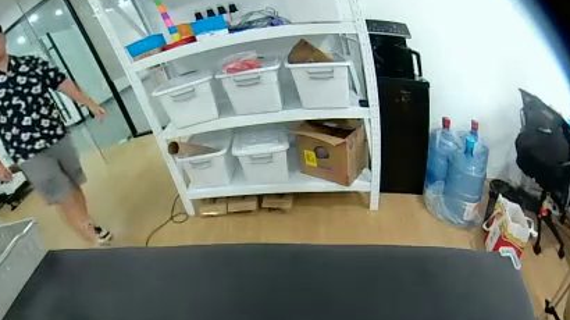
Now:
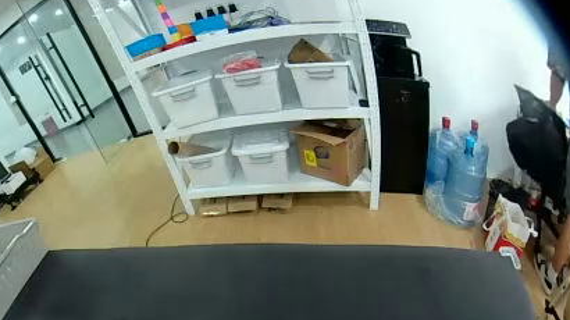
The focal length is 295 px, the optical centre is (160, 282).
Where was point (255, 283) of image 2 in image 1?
[254, 282]
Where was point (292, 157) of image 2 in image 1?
[292, 158]
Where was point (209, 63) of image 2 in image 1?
[209, 63]
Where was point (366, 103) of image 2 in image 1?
[366, 103]
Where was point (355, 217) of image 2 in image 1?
[355, 217]
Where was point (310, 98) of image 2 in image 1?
[310, 98]
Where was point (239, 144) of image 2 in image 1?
[239, 144]
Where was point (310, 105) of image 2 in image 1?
[310, 105]
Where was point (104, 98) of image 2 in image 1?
[104, 98]
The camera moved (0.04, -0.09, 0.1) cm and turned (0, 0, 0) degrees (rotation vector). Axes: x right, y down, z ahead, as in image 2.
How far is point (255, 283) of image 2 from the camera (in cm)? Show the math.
Match in image 1: (254, 282)
Lens distortion: small
With the camera's turn undone = (254, 282) rotated by (0, 0, 0) degrees = (254, 282)
Disparity in x = 254 - 255 = -1 px, too small to triangulate
Depth by eye ~ 34.4 cm
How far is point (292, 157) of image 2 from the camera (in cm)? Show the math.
Match in image 1: (292, 158)
Lens distortion: too large to triangulate
Depth by eye ~ 144.1 cm
